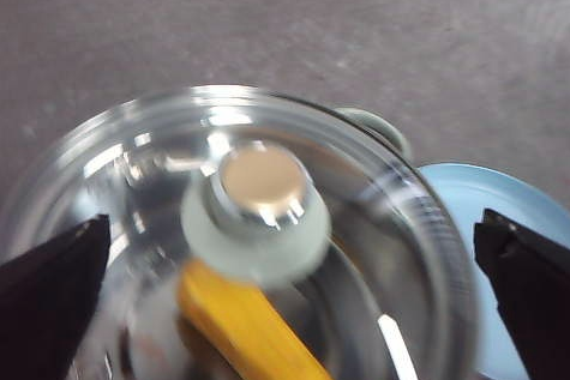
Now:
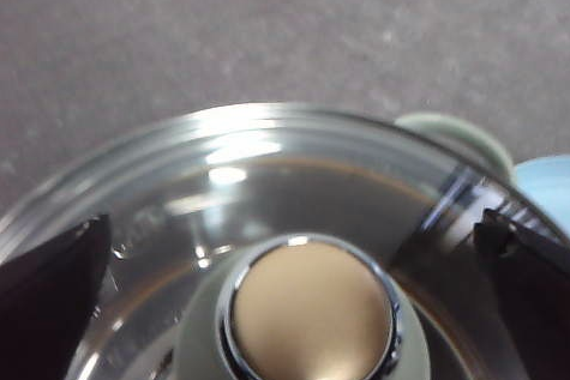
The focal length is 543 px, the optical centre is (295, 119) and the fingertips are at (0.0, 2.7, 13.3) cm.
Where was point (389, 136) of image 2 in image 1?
[330, 119]
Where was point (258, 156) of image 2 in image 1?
[235, 125]
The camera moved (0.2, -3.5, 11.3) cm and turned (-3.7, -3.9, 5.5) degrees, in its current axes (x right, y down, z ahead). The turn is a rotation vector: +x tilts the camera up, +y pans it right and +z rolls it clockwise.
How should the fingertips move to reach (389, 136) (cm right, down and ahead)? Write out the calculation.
Match in image 1: (330, 119)
Lens distortion: small
Without the rotation = (330, 119) rotated by (3.7, 3.9, -5.5) degrees = (366, 79)
Disparity in y = 79 − 136 = -57 px
Pixels from centre = 79 − 119 = -40 px
Depth = (focal length × move down − pixels from centre × move ahead) / disparity = (543 × (-3.5) − (-40) × 11.3) / (-57) = (-1900.5 − (-452)) / (-57) = -1448.5 / (-57) = 25.4 cm
Right of the camera = (x − centre x) × depth / focal length = (389 − 295) × 25.4 / 543 = 4.4 cm
Down from the camera = (y − centre y) × depth / focal length = (136 − 119) × 25.4 / 543 = 0.8 cm
Offset = (right, down, depth) − fingertips = (4.4, 0.8, 25.4) − (0.0, 2.7, 13.3) = (4.4, -1.9, 12.1) cm
Between the fingers? no
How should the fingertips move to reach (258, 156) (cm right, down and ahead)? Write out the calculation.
Match in image 1: (235, 125)
Lens distortion: small
Without the rotation = (235, 125) rotated by (3.7, 3.9, -5.5) degrees = (271, 94)
Disparity in y = 94 − 156 = -62 px
Pixels from centre = 94 − 119 = -25 px
Depth = (focal length × move down − pixels from centre × move ahead) / disparity = (543 × (-3.5) − (-25) × 11.3) / (-62) = (-1900.5 − (-282.5)) / (-62) = -1618 / (-62) = 26.1 cm
Right of the camera = (x − centre x) × depth / focal length = (258 − 295) × 26.1 / 543 = -1.8 cm
Down from the camera = (y − centre y) × depth / focal length = (156 − 119) × 26.1 / 543 = 1.8 cm
Offset = (right, down, depth) − fingertips = (-1.8, 1.8, 26.1) − (0.0, 2.7, 13.3) = (-1.8, -0.9, 12.8) cm
Between the fingers? no
